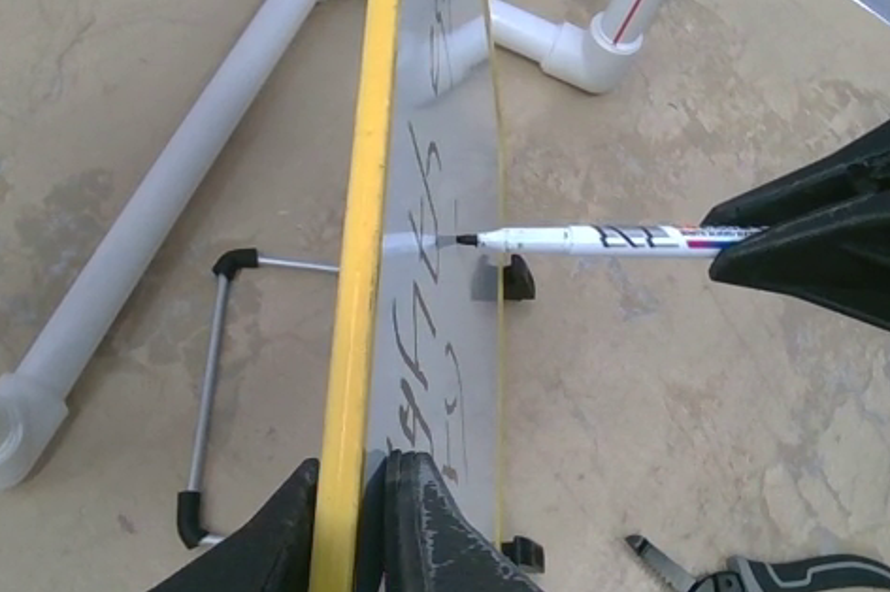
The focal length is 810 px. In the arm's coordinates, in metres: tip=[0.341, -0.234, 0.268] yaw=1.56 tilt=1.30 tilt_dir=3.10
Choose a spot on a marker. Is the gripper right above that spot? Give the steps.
Marker: at (660, 242)
Spot straight below the gripper: (366, 468)
Offset right in the image ≈ 0.095 m
Offset up in the image ≈ 0.094 m
Image right, in the arm's axes = (cos(yaw), sin(yaw)) = (cos(1.56), sin(1.56)) = (0.011, 1.000)
Image up, in the arm's axes = (-sin(yaw), cos(yaw)) = (-1.000, 0.011)
Move = offset right × image right + offset up × image up = 0.095 × (0.011, 1.000) + 0.094 × (-1.000, 0.011) = (-0.093, 0.096) m
Goal = tip + move = (0.341, -0.234) + (-0.093, 0.096) = (0.248, -0.138) m
Length of the move = √((-0.093)² + 0.096²) = 0.134 m
Lined up (within 0.02 m)? 0.134 ≥ 0.02, so no
